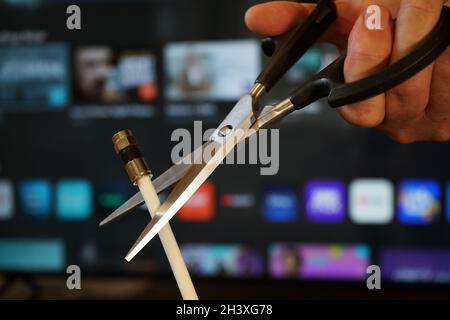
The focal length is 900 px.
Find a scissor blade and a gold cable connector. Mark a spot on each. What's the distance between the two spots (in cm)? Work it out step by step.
Scissor blade: pixel (199, 171), depth ≈ 42.5 cm
Gold cable connector: pixel (130, 155), depth ≈ 39.3 cm
Offset across the image ≈ 3.0 cm
Depth offset = 42.5 − 39.3 = 3.2 cm
Straight-line distance = √(offset across the image² + depth offset²) = √(3.0² + 3.2²) = 4.4 cm
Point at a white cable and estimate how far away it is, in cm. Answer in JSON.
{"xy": [168, 242], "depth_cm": 39.1}
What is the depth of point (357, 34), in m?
0.43
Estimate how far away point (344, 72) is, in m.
0.43
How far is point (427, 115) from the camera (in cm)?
47.6
